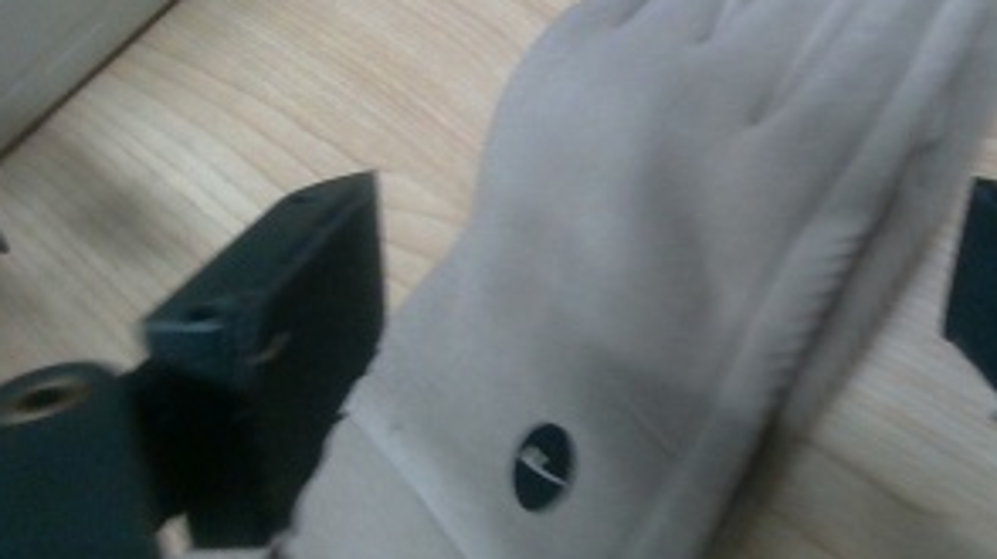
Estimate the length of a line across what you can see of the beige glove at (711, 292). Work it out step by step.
True size ≈ 9.0 cm
Opposite edges: (485, 157), (843, 371)
Apparent size = √((843 − 485)² + (371 − 157)²) = 417 px
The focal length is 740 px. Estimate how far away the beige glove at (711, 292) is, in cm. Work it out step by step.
Depth = focal length × true size / apparent size = 740 × 9.0 / 417 = 16.0 cm
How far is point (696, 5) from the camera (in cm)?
16.9
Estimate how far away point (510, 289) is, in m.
0.154
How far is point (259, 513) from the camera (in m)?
0.068
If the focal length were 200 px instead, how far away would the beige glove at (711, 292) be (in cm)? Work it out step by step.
Depth = focal length × true size / apparent size = 200 × 9.0 / 417 = 4.3 cm
